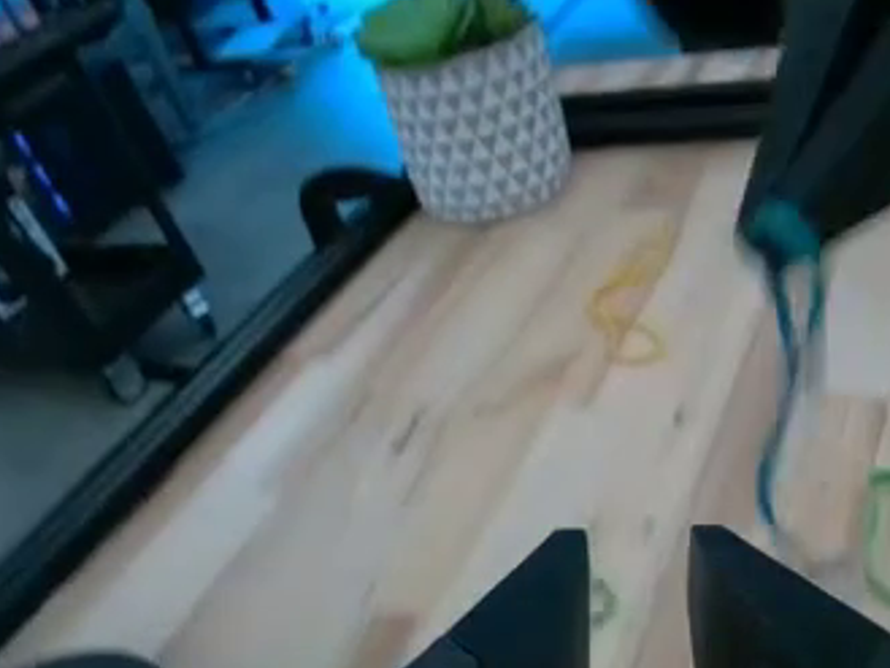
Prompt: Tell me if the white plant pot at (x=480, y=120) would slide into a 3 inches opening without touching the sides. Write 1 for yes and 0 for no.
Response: 0

